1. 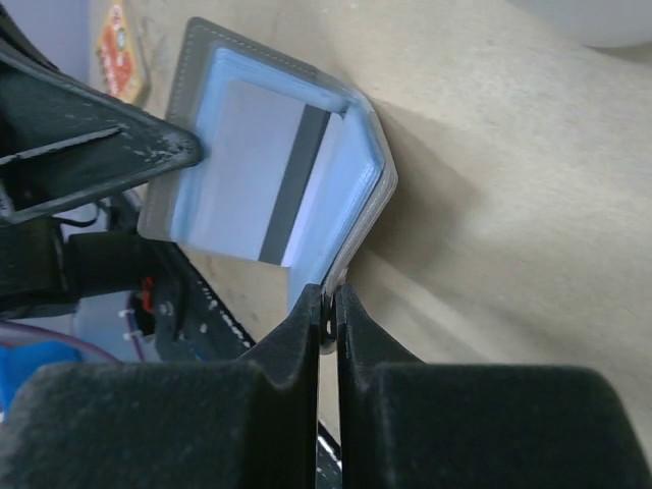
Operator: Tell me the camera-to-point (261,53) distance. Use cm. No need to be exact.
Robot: 17 cm
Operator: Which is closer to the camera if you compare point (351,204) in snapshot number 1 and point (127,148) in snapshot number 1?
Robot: point (351,204) in snapshot number 1
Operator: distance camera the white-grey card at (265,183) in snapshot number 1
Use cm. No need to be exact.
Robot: 20 cm
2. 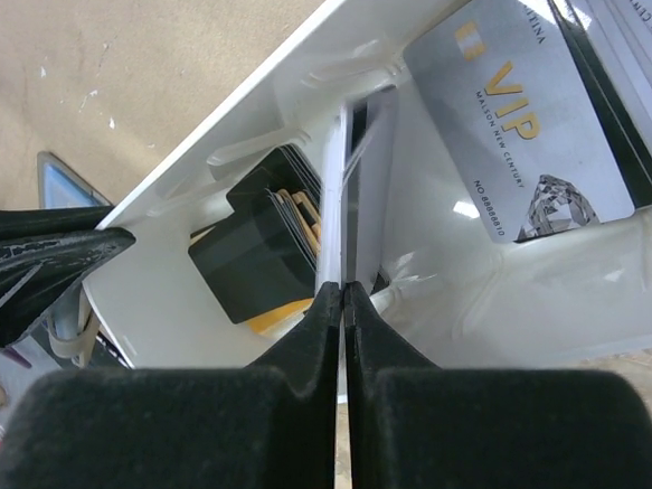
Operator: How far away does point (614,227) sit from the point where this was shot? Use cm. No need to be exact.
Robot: 16 cm
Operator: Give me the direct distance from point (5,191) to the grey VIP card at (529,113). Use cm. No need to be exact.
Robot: 46 cm
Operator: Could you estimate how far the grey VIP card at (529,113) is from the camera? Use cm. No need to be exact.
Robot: 16 cm
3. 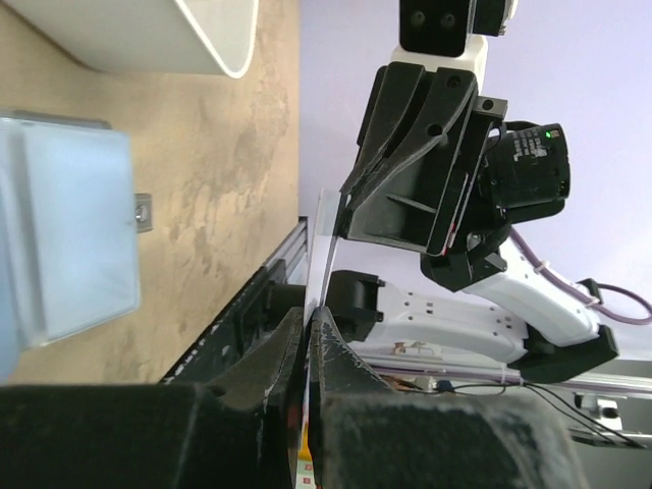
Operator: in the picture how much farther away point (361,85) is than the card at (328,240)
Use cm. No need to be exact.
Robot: 53 cm
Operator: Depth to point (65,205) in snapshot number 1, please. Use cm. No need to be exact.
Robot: 17 cm
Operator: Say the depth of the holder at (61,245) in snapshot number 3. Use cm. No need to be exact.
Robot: 18 cm
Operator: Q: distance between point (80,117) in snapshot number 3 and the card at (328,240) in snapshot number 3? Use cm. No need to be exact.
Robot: 15 cm
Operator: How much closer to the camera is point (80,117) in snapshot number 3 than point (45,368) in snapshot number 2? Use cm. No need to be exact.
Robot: 33 cm
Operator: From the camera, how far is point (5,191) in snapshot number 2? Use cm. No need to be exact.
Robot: 42 cm
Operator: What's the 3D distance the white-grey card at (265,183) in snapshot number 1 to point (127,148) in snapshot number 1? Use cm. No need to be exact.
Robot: 6 cm
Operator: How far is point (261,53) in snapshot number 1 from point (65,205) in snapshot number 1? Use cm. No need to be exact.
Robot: 11 cm
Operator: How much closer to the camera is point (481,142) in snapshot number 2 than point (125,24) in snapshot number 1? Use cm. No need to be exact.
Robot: 21 cm
